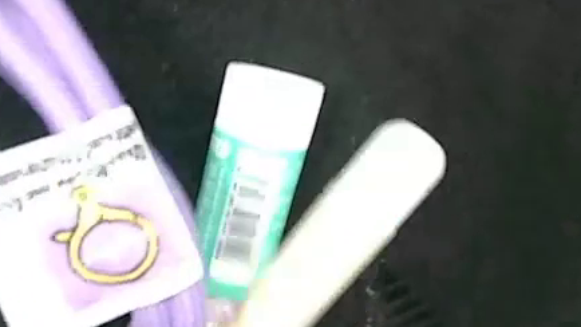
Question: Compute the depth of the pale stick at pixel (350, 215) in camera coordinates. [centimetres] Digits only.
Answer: 13.7

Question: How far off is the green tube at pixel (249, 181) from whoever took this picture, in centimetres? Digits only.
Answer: 12.8

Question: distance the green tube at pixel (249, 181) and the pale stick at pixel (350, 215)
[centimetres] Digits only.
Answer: 2.6

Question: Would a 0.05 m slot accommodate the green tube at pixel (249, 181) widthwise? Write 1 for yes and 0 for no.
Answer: 1

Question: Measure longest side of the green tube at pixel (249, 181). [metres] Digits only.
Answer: 0.055

